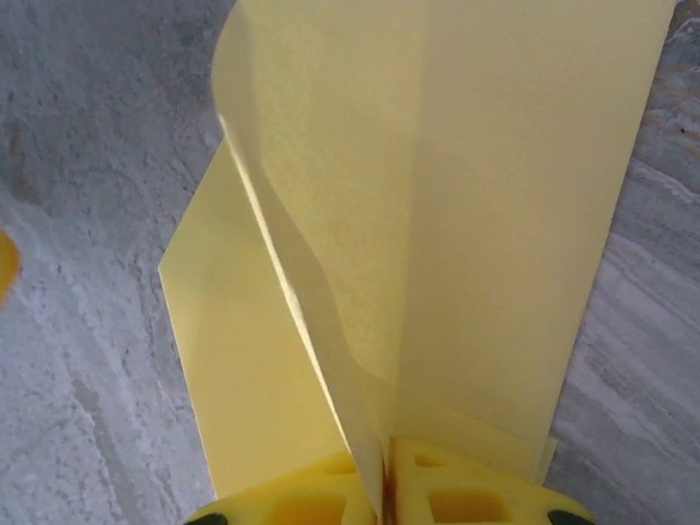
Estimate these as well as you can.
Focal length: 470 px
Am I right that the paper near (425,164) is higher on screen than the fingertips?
Yes.
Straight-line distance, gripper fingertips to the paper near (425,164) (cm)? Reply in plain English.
The paper near (425,164) is 6.6 centimetres away.
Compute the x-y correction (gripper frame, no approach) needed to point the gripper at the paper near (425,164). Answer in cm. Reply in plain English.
It's 0.9 centimetres right and 5.1 centimetres up in the gripper's frame.
